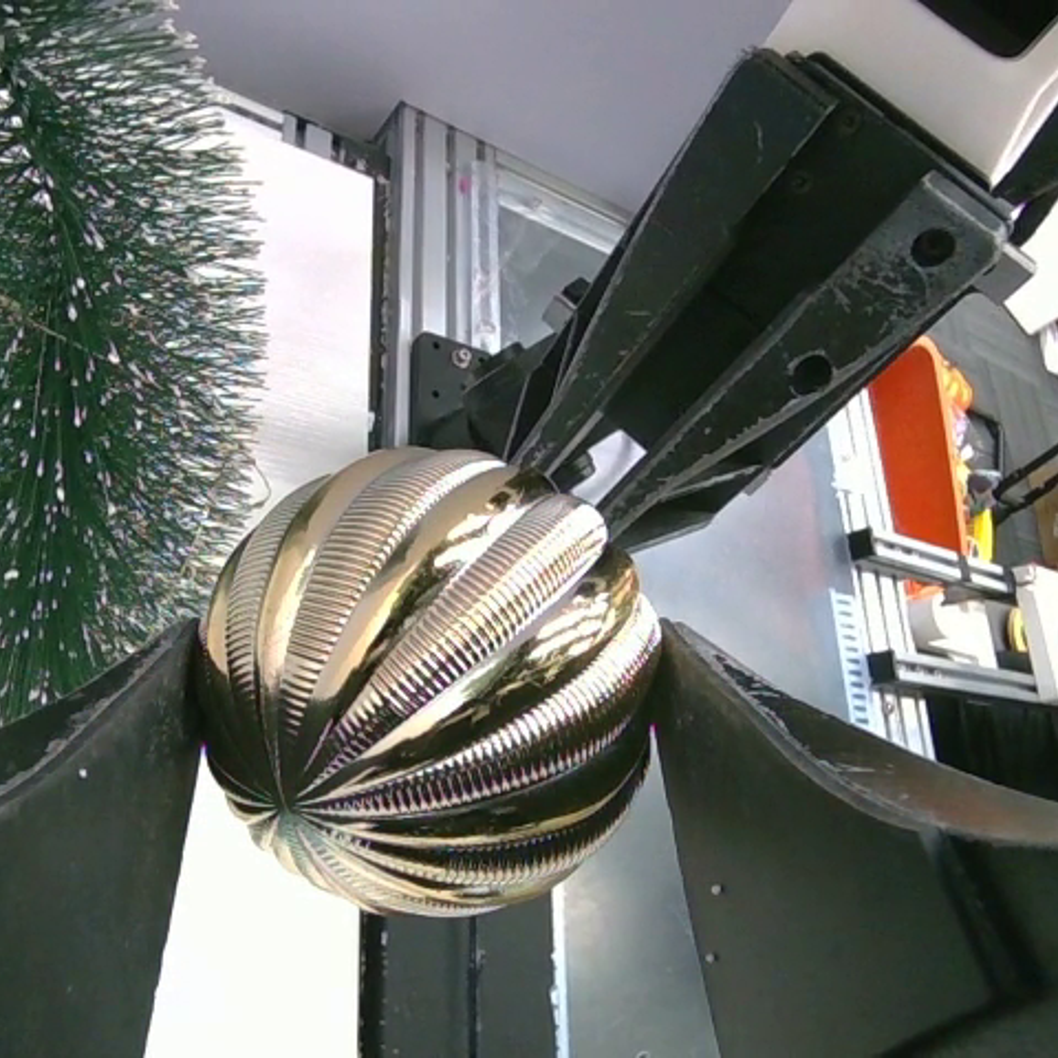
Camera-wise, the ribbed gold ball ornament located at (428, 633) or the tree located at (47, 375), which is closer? The ribbed gold ball ornament.
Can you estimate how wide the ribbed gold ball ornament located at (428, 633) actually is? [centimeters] 6.6 cm.
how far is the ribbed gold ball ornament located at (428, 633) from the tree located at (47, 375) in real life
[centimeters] 12.6 cm.
